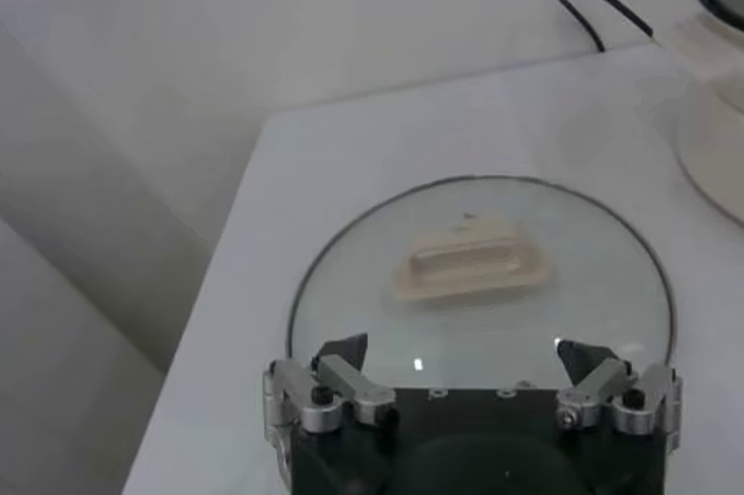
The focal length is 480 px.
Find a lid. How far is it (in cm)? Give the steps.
Position in the image: (463, 307)
Edges: (303, 282), (665, 282)
Span in the image = 665 − 303 = 362 px
Actual span ≈ 27.5 cm
Depth = focal length × actual span ÷ span in the image = 480 × 27.5 ÷ 362 = 36.5 cm
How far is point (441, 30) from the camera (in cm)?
57.1
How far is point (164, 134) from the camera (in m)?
0.611
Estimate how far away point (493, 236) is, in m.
0.324
